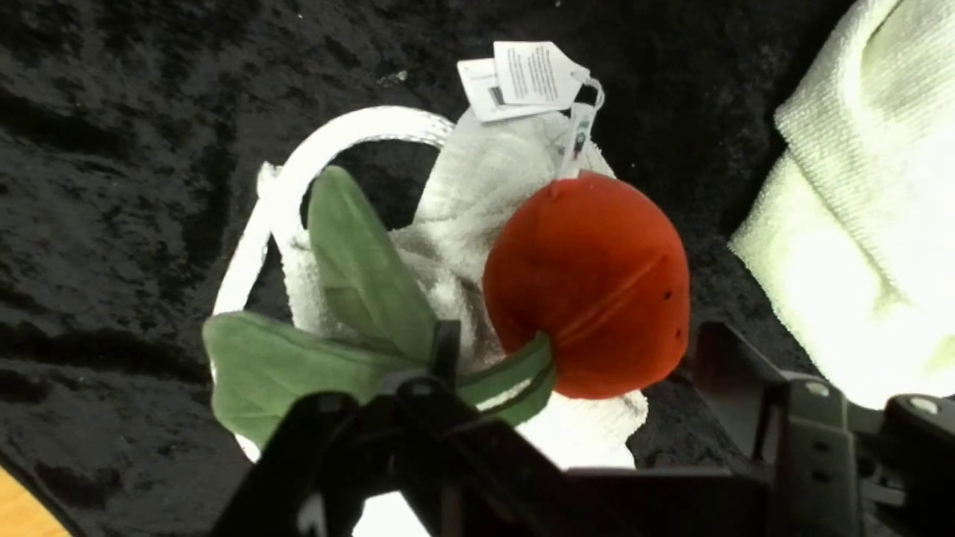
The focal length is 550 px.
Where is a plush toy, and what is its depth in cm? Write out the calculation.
Location: (596, 297)
Endpoints: (509, 221), (681, 357)
Span in pixels = √((681 − 509)² + (357 − 221)²) = 219 px
Real span ≈ 7.9 cm
Distance = focal length × real span ÷ span in pixels = 550 × 7.9 ÷ 219 = 19.8 cm
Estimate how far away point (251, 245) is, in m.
0.26
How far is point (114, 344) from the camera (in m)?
0.29
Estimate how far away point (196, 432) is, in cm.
30.7
